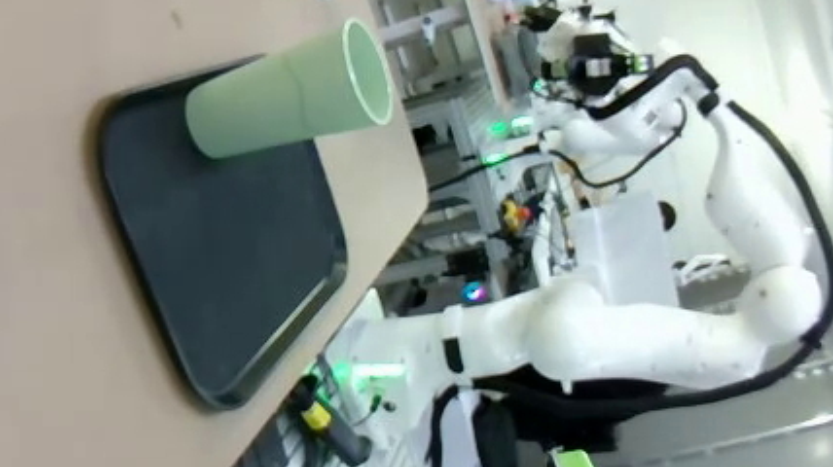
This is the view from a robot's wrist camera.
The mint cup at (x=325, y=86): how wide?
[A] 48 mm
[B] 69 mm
B
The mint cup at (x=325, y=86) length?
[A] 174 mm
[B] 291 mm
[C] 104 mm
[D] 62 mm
A
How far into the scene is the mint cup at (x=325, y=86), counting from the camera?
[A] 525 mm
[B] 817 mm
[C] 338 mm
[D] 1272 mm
A
